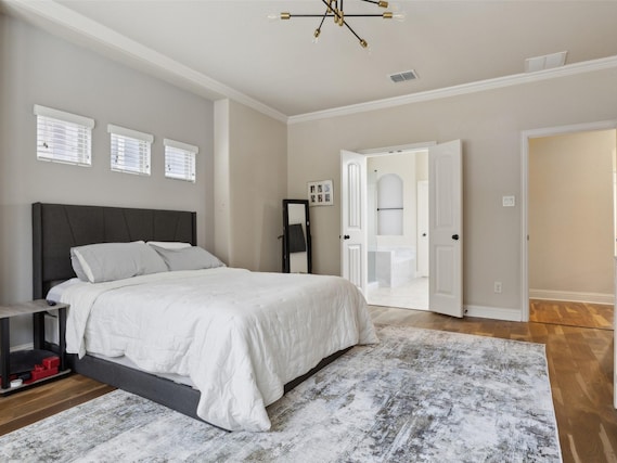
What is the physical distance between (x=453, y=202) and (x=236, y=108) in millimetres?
2926

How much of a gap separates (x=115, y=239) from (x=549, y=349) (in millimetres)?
3949

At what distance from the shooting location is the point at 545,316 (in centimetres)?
439

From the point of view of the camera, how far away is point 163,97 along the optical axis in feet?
13.5

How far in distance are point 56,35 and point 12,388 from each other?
2748 millimetres

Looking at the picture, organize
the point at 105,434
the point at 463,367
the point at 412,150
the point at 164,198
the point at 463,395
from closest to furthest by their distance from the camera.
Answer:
the point at 105,434 < the point at 463,395 < the point at 463,367 < the point at 164,198 < the point at 412,150

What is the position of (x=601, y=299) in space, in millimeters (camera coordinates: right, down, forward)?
(3926, 916, 4988)

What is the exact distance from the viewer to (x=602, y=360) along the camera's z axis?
291 centimetres

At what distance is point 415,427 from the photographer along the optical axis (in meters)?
1.92

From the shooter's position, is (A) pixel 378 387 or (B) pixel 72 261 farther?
(B) pixel 72 261

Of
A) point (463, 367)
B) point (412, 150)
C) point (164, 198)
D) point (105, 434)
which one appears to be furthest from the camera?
point (412, 150)

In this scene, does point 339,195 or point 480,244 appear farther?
point 339,195

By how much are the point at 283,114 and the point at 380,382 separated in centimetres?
427

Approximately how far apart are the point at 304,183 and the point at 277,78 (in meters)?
1.80

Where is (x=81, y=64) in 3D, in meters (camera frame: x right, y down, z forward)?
(-2.01, -1.48, 3.34)

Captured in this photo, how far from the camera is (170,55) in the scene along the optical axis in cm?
373

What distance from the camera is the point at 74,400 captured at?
2.28 metres

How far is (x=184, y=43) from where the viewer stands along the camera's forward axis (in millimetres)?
3480

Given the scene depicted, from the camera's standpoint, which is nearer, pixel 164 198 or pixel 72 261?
pixel 72 261

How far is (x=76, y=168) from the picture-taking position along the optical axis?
3290mm

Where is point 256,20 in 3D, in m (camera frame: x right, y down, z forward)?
(-0.43, -1.74, 3.09)

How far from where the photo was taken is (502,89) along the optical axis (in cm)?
429

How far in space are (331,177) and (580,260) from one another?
363 centimetres
